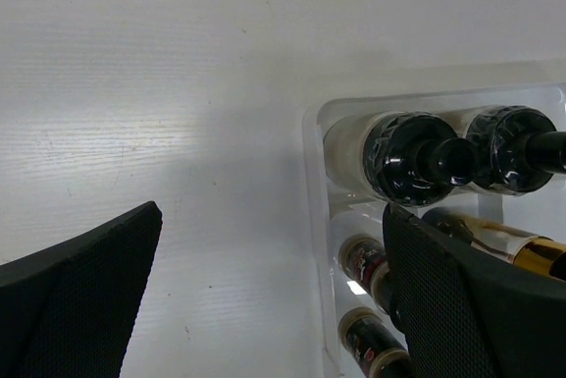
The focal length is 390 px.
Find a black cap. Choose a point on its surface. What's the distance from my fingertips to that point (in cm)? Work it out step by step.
Where the fingertips would meet: pixel (268, 207), depth ≈ 14.9 cm
Black cap: pixel (553, 151), depth ≈ 21.1 cm
Ahead = object depth - fingertip depth = 21.1 - 14.9 = 6.2 cm
Right of the fingertips ≈ 15.5 cm
Down from the fingertips ≈ -2.4 cm
Distance = √(ahead² + right² + down²) = √(6.2² + 15.5² + (-2.4)²) = 16.9 cm
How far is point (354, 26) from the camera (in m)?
0.330
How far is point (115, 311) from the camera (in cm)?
10.9
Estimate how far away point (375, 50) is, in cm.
33.5
